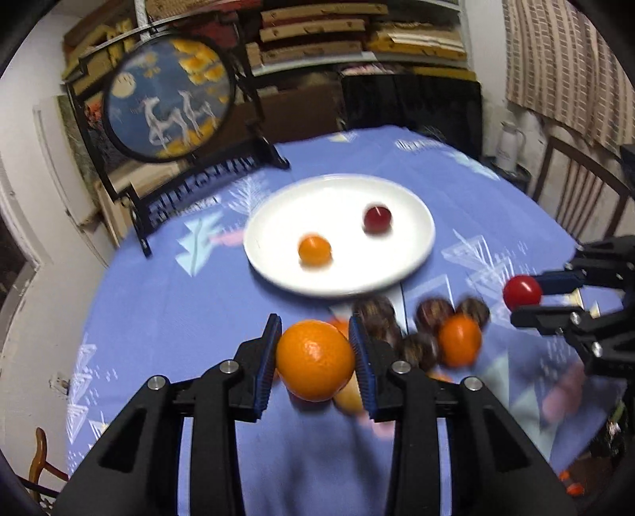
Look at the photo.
Input: Before I pick it up, is the red fruit @ x=378, y=217 wider than 0.086 metres? Answer yes or no.
Output: no
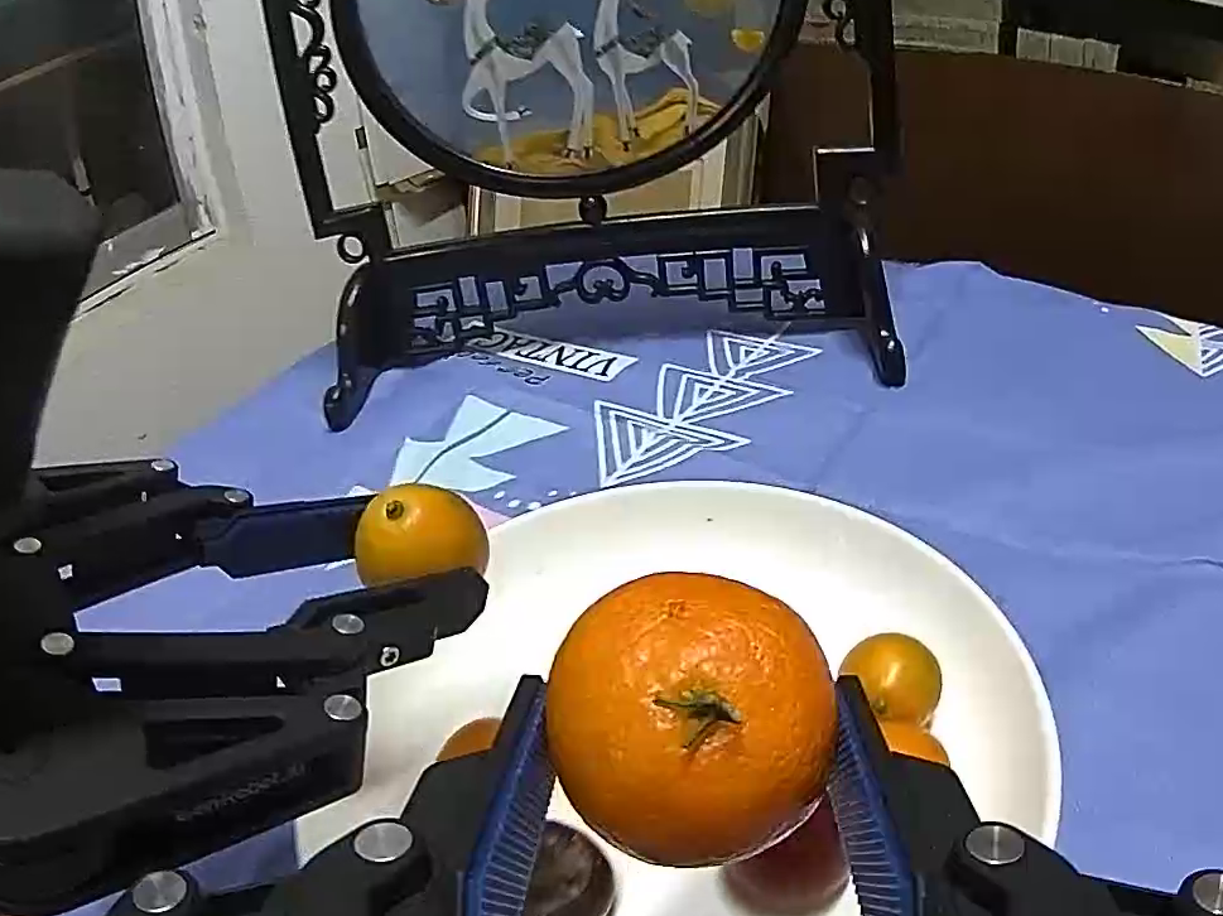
Input: Before I pick it up, is the orange fruit @ x=691, y=690 wider than 0.02 metres? Answer yes or no.
Output: yes
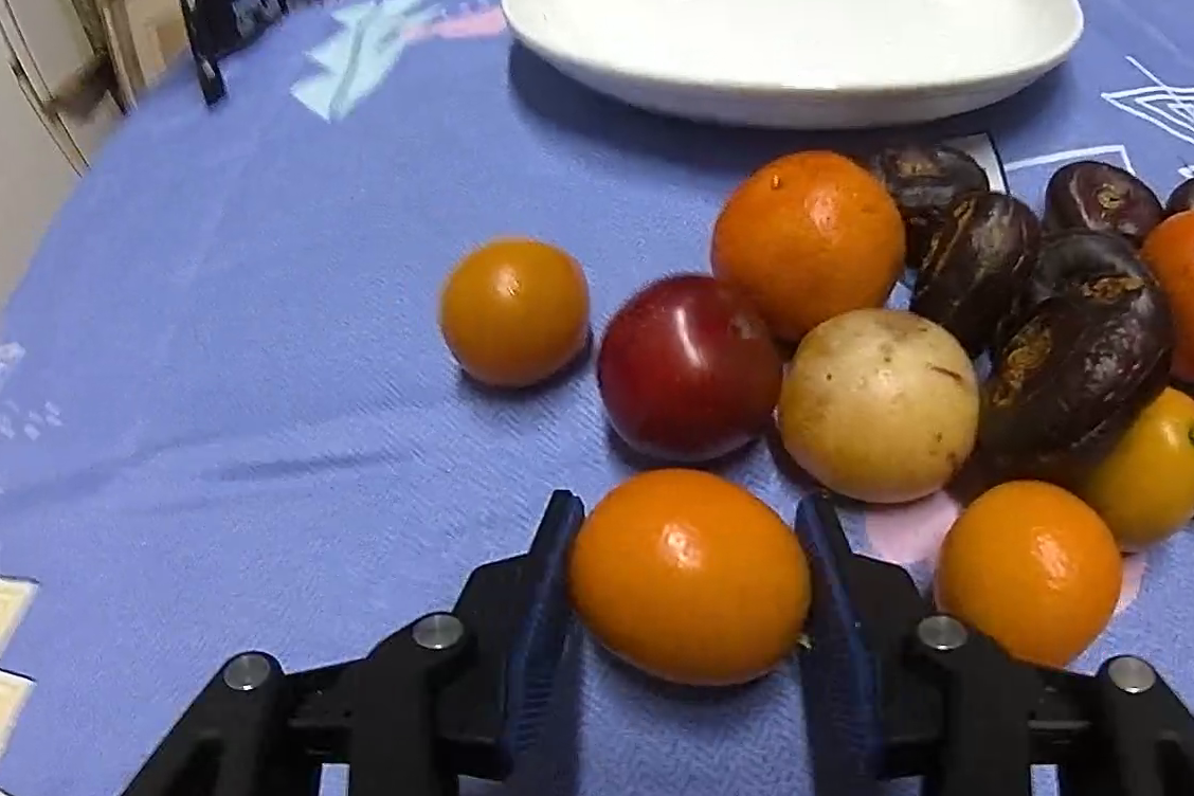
Input: Before I pick it up, is the round orange fruit @ x=517, y=305 wider than 0.07 metres? Answer yes or no.
Output: no
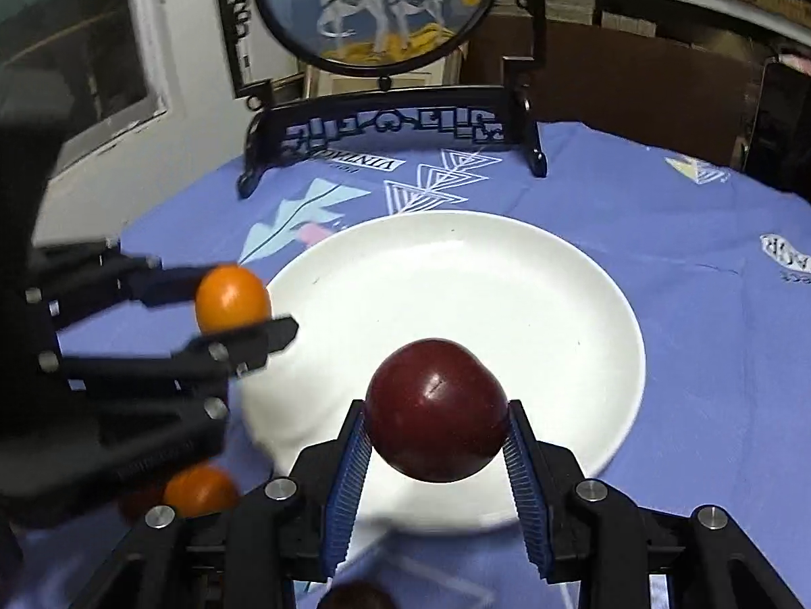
Input: Before I pick it up, is the dark red round fruit @ x=437, y=408 wider than 0.02 metres? Answer yes or no.
Output: yes
